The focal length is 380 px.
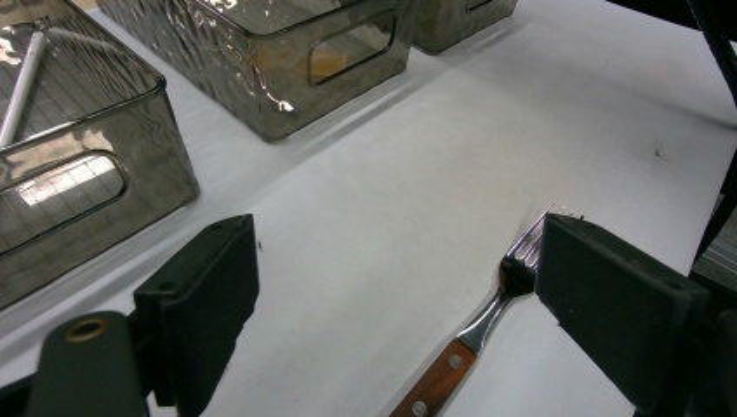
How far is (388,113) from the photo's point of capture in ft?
0.950

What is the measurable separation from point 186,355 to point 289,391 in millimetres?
112

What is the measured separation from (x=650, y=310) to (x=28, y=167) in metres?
0.197

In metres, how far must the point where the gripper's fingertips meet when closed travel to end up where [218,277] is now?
0.055

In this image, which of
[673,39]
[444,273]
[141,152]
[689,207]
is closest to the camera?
[141,152]

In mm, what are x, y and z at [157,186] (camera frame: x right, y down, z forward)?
(-108, -12, 193)

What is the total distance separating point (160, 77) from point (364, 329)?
0.150 meters

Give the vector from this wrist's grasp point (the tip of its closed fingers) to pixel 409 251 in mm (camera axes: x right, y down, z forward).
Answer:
(14, 16, 101)

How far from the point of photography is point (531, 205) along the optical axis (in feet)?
0.799

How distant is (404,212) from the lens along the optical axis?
9.09 inches

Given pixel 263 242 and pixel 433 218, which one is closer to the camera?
pixel 263 242

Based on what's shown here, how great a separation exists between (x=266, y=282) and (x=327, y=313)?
0.118 feet

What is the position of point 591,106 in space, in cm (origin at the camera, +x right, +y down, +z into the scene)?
(19.2, -8.8, 32.2)

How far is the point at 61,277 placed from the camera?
0.601 feet

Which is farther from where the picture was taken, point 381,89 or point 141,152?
point 381,89

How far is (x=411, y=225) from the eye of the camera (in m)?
0.226

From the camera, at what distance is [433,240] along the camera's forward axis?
0.220m

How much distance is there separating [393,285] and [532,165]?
0.142 m

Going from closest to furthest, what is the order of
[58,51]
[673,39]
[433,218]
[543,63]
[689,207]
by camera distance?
[433,218] → [689,207] → [58,51] → [543,63] → [673,39]

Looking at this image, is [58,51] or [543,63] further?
[543,63]

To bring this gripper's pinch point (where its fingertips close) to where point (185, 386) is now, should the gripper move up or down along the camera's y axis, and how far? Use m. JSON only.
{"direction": "down", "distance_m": 0.024}

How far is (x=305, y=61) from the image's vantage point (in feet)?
0.748

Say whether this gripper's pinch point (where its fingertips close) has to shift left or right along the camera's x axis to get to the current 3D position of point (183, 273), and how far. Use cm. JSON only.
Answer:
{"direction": "left", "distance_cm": 4.4}

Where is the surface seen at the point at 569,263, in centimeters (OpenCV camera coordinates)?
(4.6, 1.2, 8.5)

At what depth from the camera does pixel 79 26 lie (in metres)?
0.211

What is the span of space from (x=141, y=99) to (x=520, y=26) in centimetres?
38.6

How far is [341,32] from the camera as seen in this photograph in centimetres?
23.5
